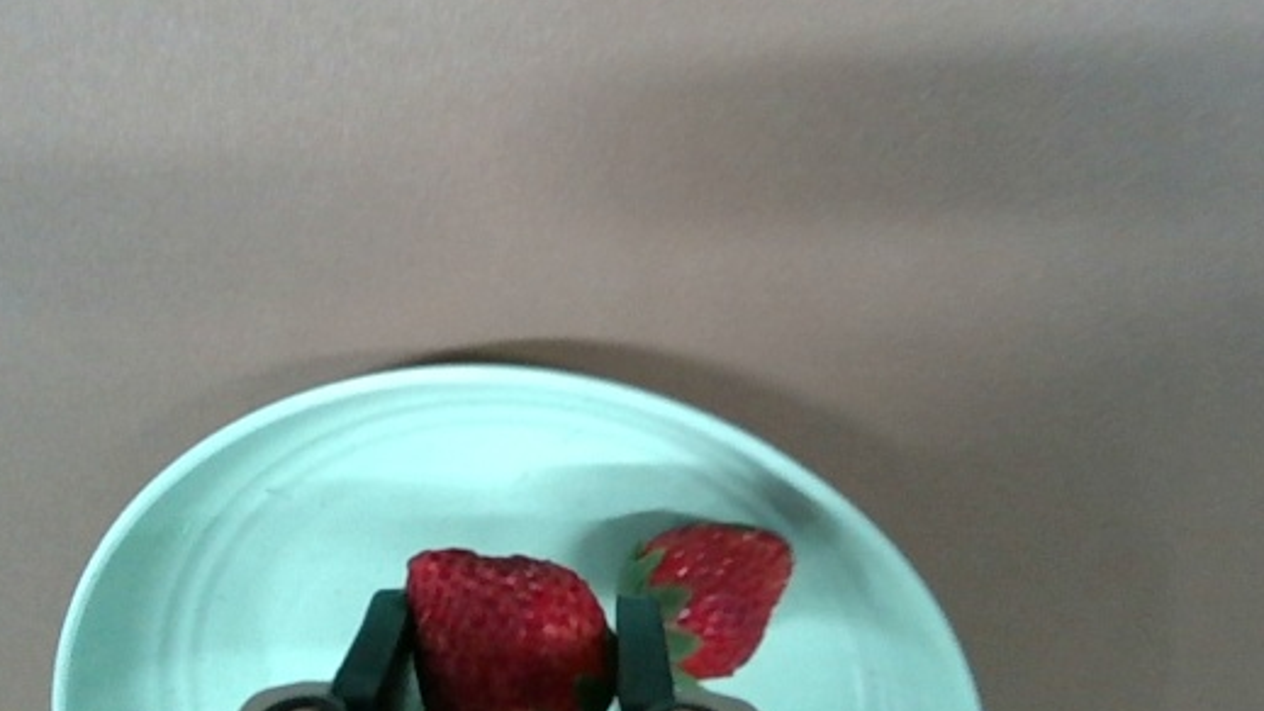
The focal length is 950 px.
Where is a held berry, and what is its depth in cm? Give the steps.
Location: (719, 590)
Edge pixels: (636, 561), (768, 623)
Apparent span = sqrt((768 - 636)**2 + (623 - 561)**2) = 146 px
Real span ~ 2.8 cm
Distance = focal length * real span / apparent span = 950 * 2.8 / 146 = 18.2 cm
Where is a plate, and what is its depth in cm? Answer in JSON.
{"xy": [278, 539], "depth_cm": 21.0}
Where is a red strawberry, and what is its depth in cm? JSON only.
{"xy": [500, 631], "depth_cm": 13.7}
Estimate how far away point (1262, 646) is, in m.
0.205
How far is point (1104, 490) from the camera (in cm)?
19.7
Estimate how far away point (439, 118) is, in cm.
18.3
